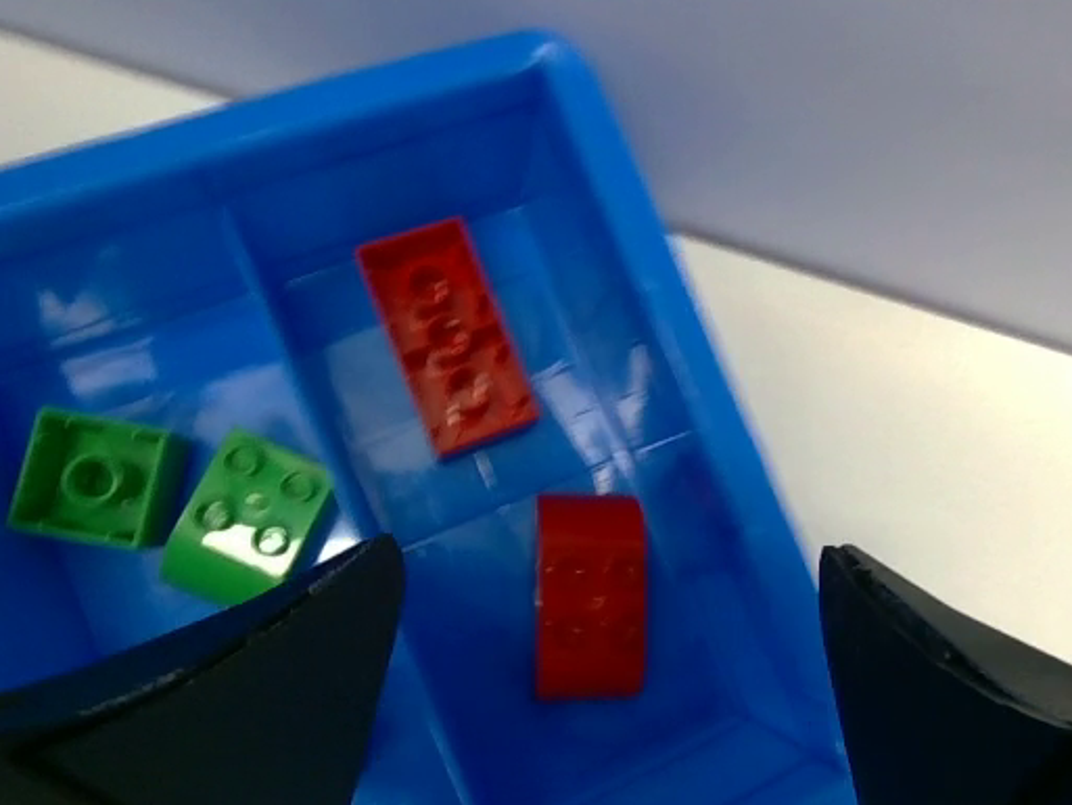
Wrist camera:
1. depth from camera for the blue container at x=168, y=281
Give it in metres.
0.216
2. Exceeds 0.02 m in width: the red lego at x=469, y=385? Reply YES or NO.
YES
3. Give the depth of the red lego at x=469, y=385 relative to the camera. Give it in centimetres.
23.6
